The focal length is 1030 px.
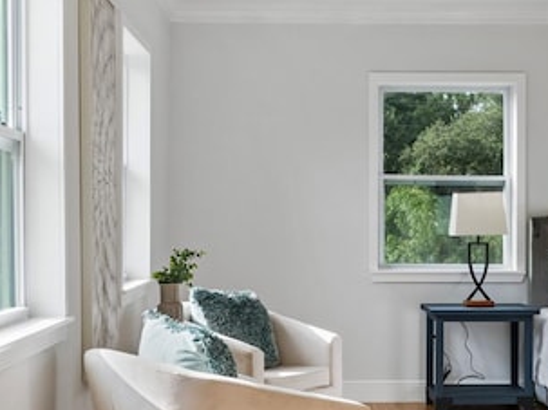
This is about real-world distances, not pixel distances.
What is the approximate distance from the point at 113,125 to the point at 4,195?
1.05 meters

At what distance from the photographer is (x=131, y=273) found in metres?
5.55

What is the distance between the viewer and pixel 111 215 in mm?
4363

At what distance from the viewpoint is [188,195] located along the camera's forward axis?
266 inches

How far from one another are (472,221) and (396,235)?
70cm

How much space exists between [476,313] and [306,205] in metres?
1.33

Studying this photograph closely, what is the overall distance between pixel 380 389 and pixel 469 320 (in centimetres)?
86

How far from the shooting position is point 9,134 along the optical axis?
3417mm

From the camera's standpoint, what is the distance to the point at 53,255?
356 centimetres

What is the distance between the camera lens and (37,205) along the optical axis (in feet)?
11.7

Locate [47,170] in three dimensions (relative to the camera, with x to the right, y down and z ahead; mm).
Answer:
(-774, -118, 3557)

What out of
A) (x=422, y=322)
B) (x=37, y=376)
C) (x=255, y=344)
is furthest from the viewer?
(x=422, y=322)

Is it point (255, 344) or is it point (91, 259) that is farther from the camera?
point (255, 344)

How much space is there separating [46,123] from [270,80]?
337cm

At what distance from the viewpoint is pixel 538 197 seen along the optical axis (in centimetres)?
676

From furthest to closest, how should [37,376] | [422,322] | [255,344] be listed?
[422,322] > [255,344] > [37,376]

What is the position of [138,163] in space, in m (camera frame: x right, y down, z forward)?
(-0.75, -0.23, 5.71)

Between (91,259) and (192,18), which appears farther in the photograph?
(192,18)

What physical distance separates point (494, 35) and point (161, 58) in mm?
2201

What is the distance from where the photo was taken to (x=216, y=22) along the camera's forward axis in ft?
22.2

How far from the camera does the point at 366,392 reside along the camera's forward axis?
6767 millimetres

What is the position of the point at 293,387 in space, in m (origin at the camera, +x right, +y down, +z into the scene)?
(0.10, 0.87, 4.92)

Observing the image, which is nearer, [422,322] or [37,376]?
[37,376]
